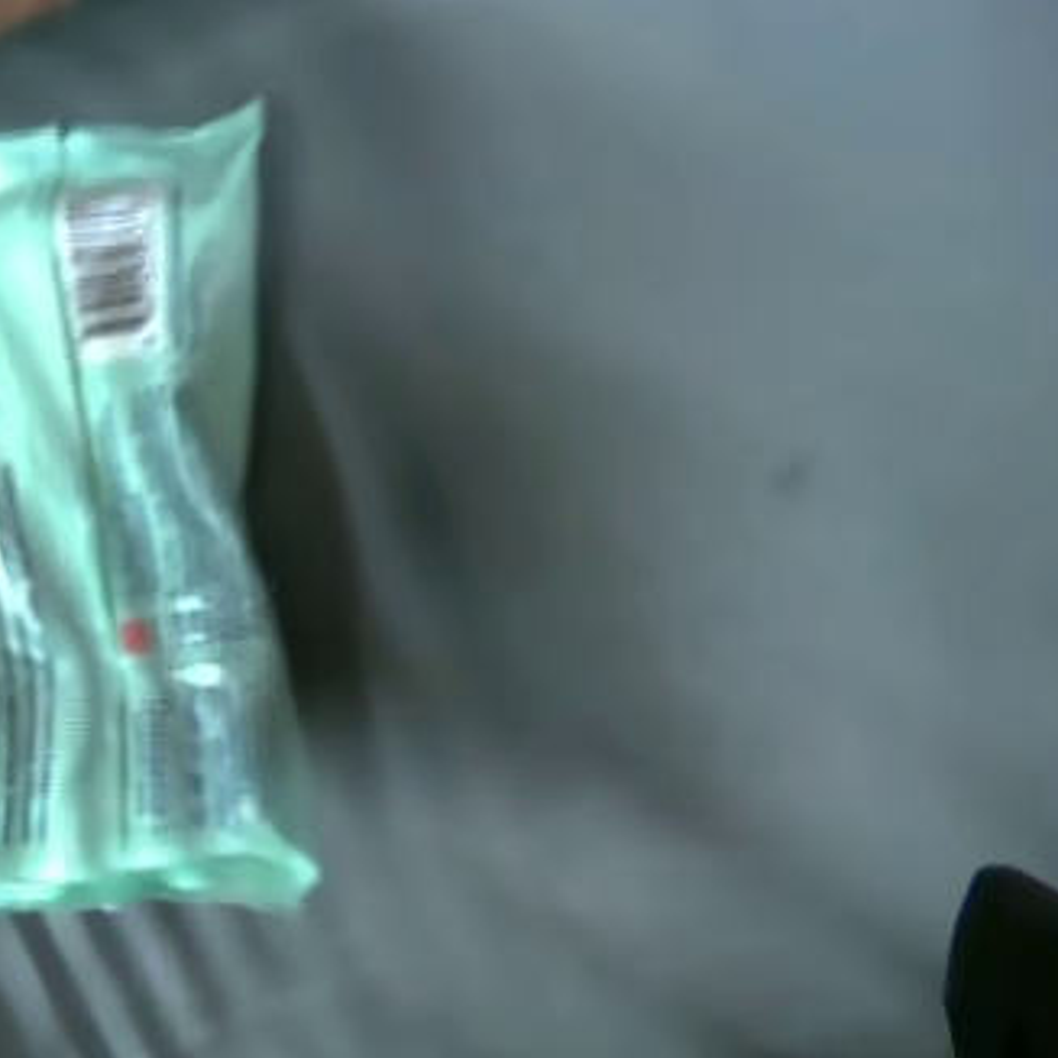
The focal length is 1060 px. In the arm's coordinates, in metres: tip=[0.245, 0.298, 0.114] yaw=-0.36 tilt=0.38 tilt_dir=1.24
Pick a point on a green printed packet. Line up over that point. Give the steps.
Green printed packet: at (11, 273)
Going straight down, the gripper lands at: (383, 701)
Gap right in the image ≈ -0.059 m
Gap up in the image ≈ 0.072 m
Image right, in the arm's axes = (cos(yaw), sin(yaw)) = (cos(-0.36), sin(-0.36)) = (0.936, -0.352)
Image up, in the arm's axes = (-sin(yaw), cos(yaw)) = (0.352, 0.936)
Move = gap right × image right + gap up × image up = -0.059 × (0.936, -0.352) + 0.072 × (0.352, 0.936) = (-0.030, 0.088) m
Target = tip + move = (0.245, 0.298) + (-0.030, 0.088) = (0.215, 0.386) m
Distance to move = √((-0.030)² + 0.088²) = 0.093 m
Lined up to begin with (within 0.02 m)? 0.093 ≥ 0.02, so no
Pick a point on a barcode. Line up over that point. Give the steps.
Barcode: at (111, 215)
Going straight down, the gripper lands at: (383, 701)
Gap right in the image ≈ -0.045 m
Gap up in the image ≈ 0.082 m
Image right, in the arm's axes = (cos(yaw), sin(yaw)) = (cos(-0.36), sin(-0.36)) = (0.936, -0.352)
Image up, in the arm's axes = (-sin(yaw), cos(yaw)) = (0.352, 0.936)
Move = gap right × image right + gap up × image up = -0.045 × (0.936, -0.352) + 0.082 × (0.352, 0.936) = (-0.013, 0.093) m
Target = tip + move = (0.245, 0.298) + (-0.013, 0.093) = (0.232, 0.391) m
Distance to move = √((-0.013)² + 0.093²) = 0.094 m
Lined up to begin with (within 0.02 m)? 0.094 ≥ 0.02, so no
